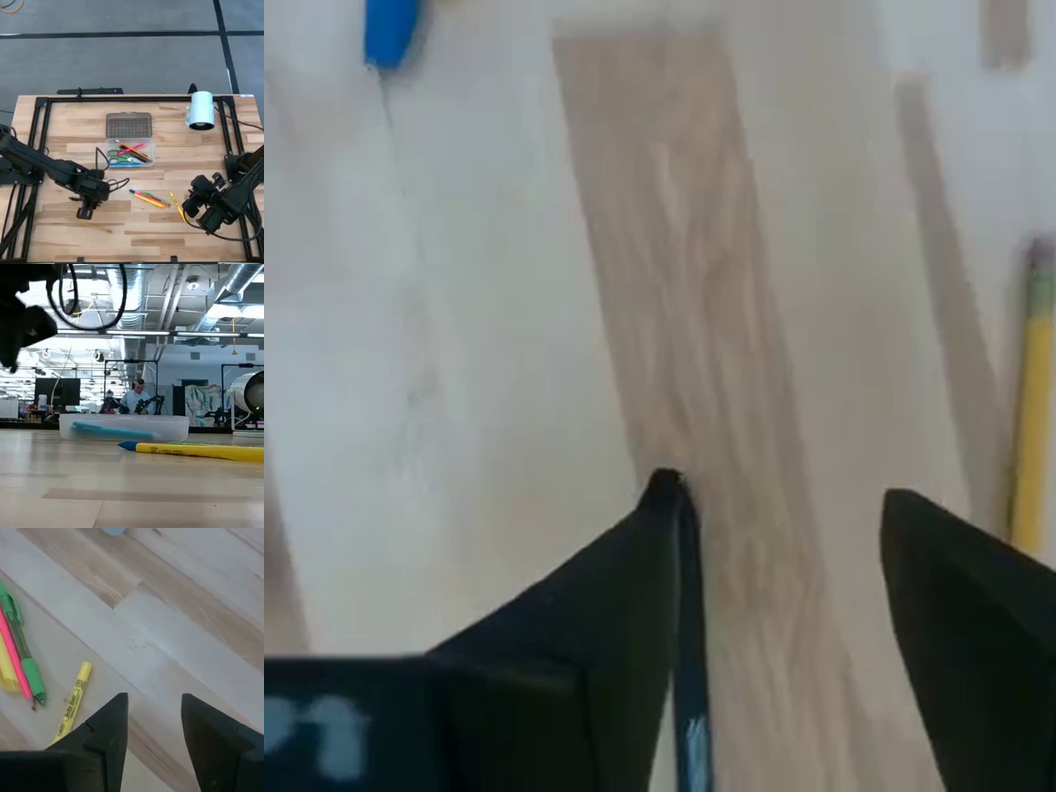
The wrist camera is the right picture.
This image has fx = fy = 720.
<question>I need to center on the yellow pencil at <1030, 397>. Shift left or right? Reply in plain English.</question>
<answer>Going by the photo, right.</answer>
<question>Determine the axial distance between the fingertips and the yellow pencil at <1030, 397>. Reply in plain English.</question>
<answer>Roughly 3.7 in.</answer>
